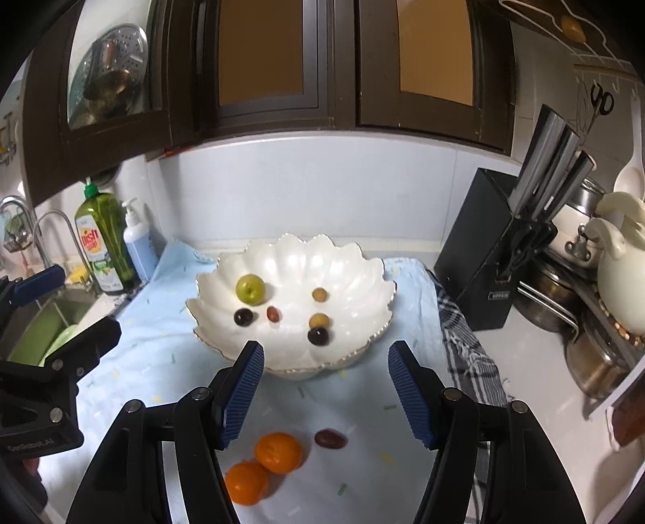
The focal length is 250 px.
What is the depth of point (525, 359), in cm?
27.8
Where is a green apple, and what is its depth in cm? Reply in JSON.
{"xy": [249, 288], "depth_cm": 35.8}
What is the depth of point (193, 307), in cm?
29.3
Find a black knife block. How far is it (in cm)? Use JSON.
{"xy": [478, 244], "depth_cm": 29.4}
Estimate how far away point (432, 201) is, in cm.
41.3
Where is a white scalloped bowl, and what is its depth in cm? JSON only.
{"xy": [292, 266], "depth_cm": 43.4}
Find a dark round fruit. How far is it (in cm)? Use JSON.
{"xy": [319, 335], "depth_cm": 30.3}
